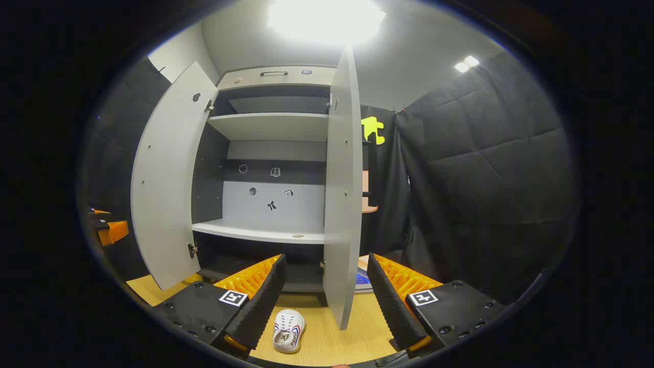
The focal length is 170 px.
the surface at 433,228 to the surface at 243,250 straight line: 1.002 m
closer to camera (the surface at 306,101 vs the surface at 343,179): the surface at 343,179
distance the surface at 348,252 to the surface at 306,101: 0.685 m
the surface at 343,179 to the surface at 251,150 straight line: 0.623 m
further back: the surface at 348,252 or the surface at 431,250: the surface at 431,250
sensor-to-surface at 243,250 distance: 0.657 m
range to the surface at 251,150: 0.716 m
